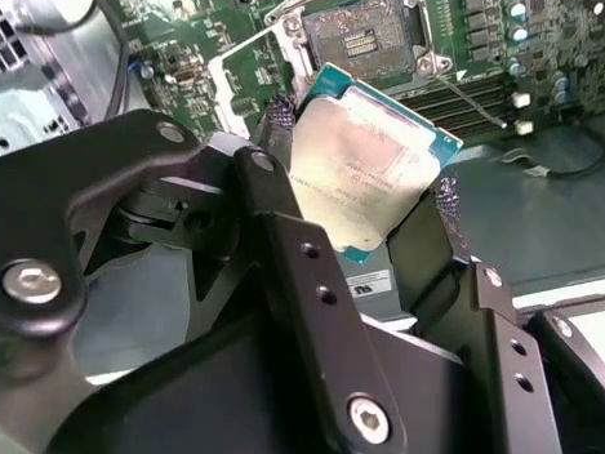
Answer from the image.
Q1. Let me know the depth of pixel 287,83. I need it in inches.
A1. 12.8 inches

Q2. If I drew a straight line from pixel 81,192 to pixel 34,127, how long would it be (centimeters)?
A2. 21.3 centimeters

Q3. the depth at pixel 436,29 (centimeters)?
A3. 29.9 centimeters

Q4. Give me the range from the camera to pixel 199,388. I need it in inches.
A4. 2.5 inches

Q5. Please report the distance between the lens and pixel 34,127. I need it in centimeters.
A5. 26.0 centimeters

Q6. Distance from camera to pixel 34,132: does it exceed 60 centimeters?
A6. no

